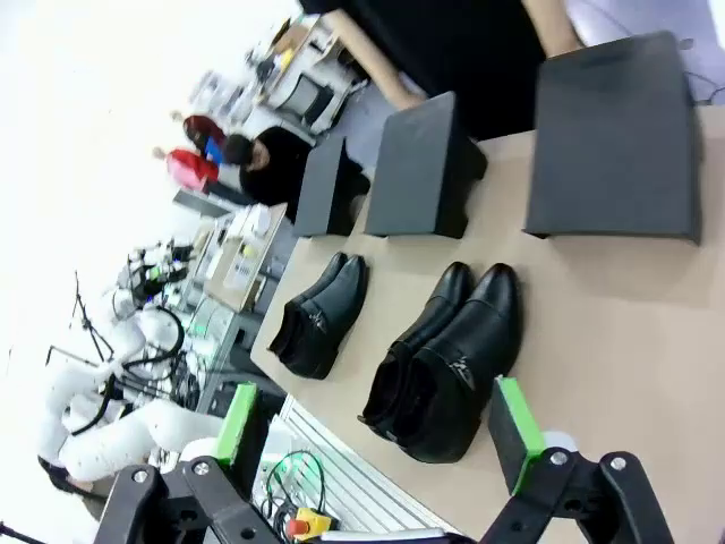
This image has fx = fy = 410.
Operator: Tell me the distance between the point at (583, 500) and the point at (102, 124). In meters, please. Reply in plain English.
Robot: Estimated: 5.24 meters.
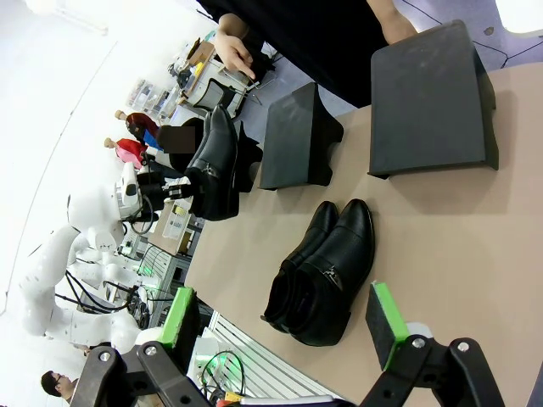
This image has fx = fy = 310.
Operator: Tell me the distance between the point at (506, 25) and the point at (228, 325). In meters, please. Reply in plain English.
Robot: Estimated: 1.21 meters.
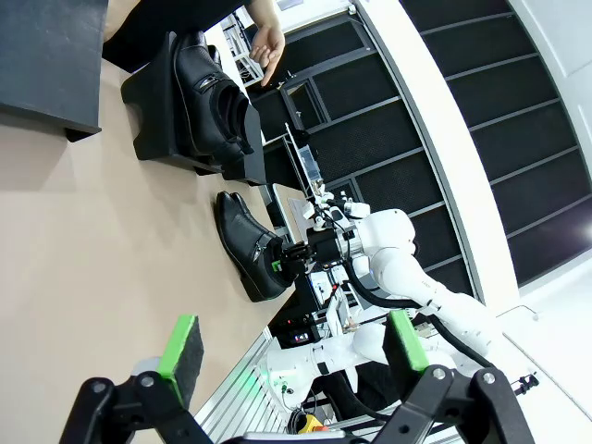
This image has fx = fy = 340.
Operator: Tell me the distance between the point at (440, 224) and the point at (366, 59). In meters, please. Reply in plain English.
Robot: Estimated: 2.82 meters.
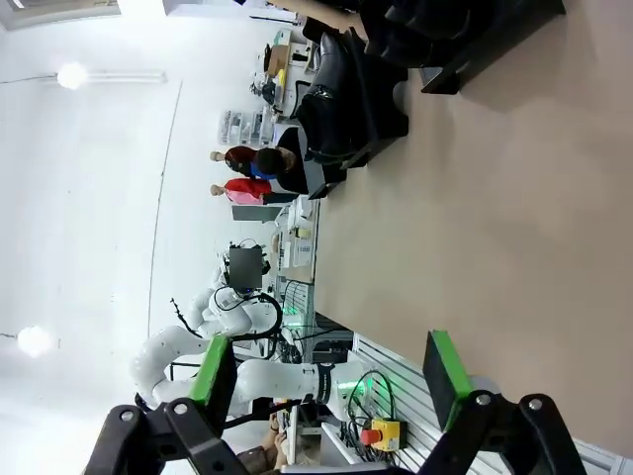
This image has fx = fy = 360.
Operator: Tell me the distance between the point at (154, 120) and the point at (168, 182). In meters, please. Reply in plain English.
Robot: Estimated: 0.96 meters.
